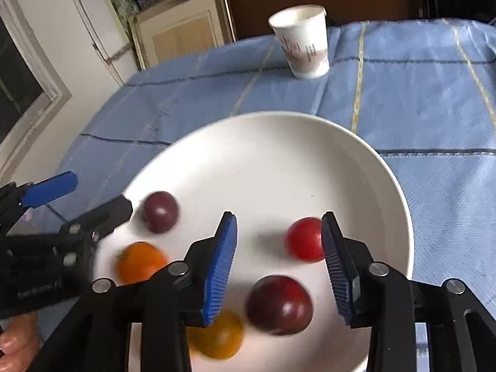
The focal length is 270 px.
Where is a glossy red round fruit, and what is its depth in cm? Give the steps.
Location: (303, 238)
Opposite edges: (301, 218), (305, 261)
Apparent size = √((305 - 301)² + (261 - 218)²) = 43 px
Real size ≈ 2.8 cm
Distance = focal length × real size / apparent size = 270 × 2.8 / 43 = 17.6 cm
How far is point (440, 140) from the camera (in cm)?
21.9
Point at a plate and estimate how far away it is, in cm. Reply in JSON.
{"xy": [274, 168], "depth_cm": 24.2}
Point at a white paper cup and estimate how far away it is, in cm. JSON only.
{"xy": [298, 27], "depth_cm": 29.0}
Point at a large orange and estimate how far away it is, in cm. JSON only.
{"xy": [141, 260], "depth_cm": 16.7}
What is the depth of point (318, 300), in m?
0.156
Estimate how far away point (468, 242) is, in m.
0.151
